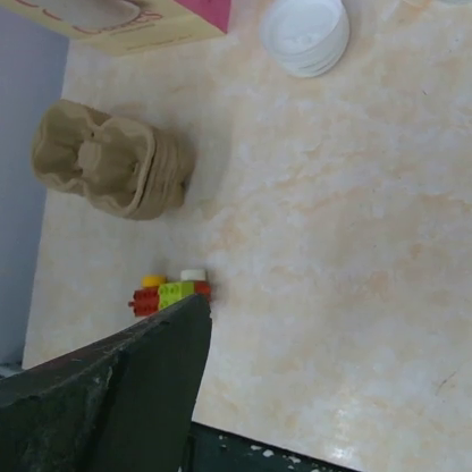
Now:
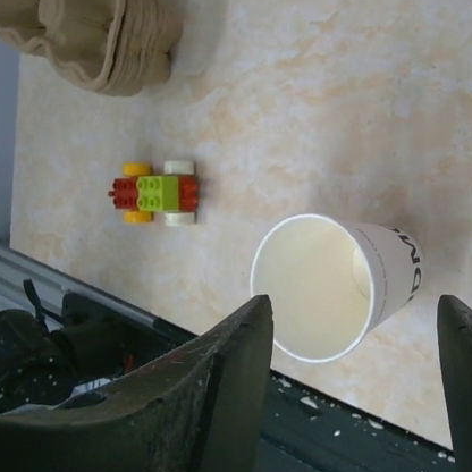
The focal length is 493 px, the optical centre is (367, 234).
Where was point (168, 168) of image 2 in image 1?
[184, 276]
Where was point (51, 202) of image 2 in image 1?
[68, 320]
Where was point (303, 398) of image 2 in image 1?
[312, 471]
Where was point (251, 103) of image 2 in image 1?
[254, 218]
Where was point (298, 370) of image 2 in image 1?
[306, 445]
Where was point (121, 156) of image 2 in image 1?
[138, 271]
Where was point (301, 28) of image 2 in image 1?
[293, 157]
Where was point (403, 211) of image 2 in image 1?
[386, 291]
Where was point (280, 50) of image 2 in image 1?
[277, 175]
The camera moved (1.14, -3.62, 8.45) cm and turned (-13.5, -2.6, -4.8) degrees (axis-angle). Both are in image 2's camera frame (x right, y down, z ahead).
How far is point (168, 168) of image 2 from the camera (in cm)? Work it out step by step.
In image 1: (184, 276)
Lens distortion: small
With the camera's turn undone = (184, 276) rotated by (13.5, 2.6, 4.8) degrees = (209, 145)
Parallax in x = 209 - 168 = 41 px
Pixels from centre = 209 - 367 = -158 px
Depth = (focal length · move right - pixels from centre · move ahead) / parallax = (493 · 1.14 - (-158) · 8.45) / 41 = (562.02 - (-1335.1)) / 41 = 1897.12 / 41 = 46.3 cm
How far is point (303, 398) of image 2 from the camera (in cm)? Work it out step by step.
In image 1: (312, 471)
Lens distortion: small
With the camera's turn undone = (312, 471) rotated by (13.5, 2.6, 4.8) degrees = (325, 336)
Parallax in y = 336 - 398 = -62 px
Pixels from centre = 336 - 234 = 102 px
Depth = (focal length · move down - pixels from centre · move ahead) / parallax = (493 · (-3.62) - 102 · 8.45) / (-62) = (-1784.66 - 861.9) / (-62) = -2646.56 / (-62) = 42.7 cm
